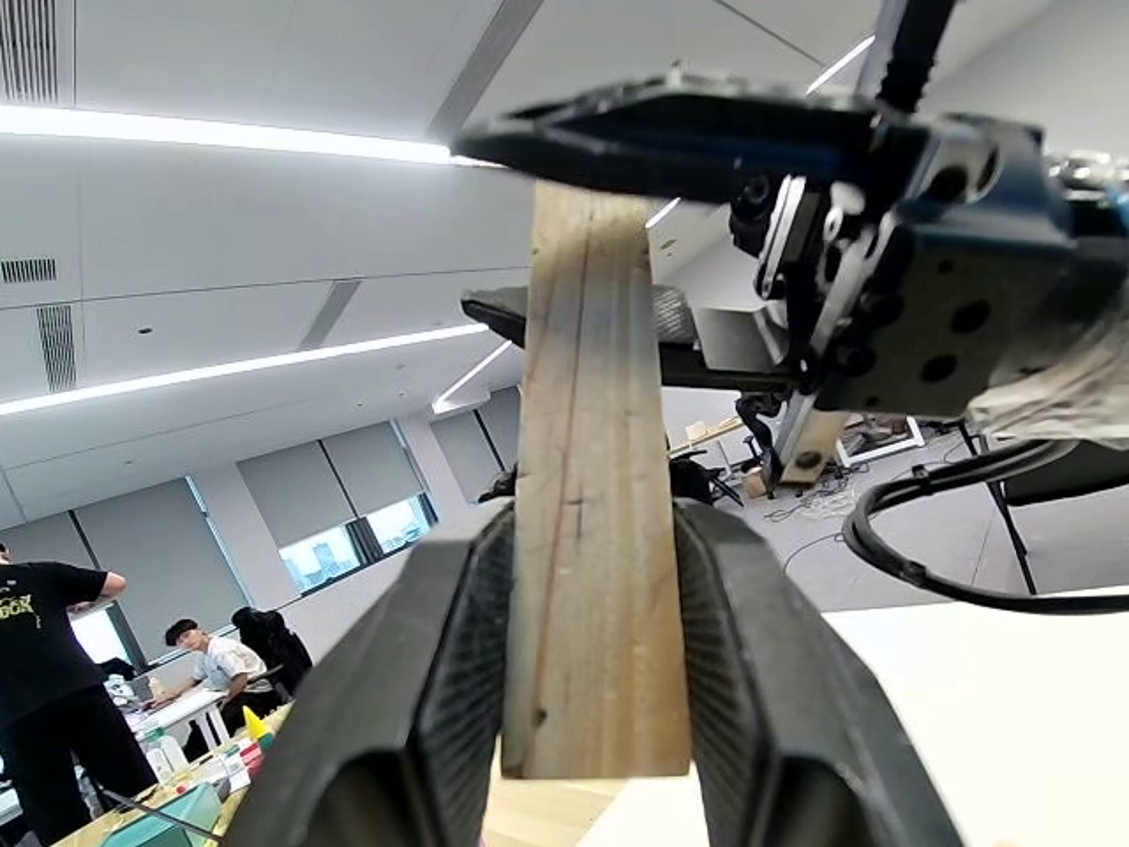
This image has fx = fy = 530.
Tell me the actual length of the wooden bar at [593, 352]. Report lengths in cm. Tell me briefly.
The length of the wooden bar at [593, 352] is about 11.1 centimeters.

What's the minimum gripper opening that fits around the wooden bar at [593, 352] (cm)? Tell me briefly.
A gripper closing on the wooden bar at [593, 352] needs an opening of about 2.6 centimeters.

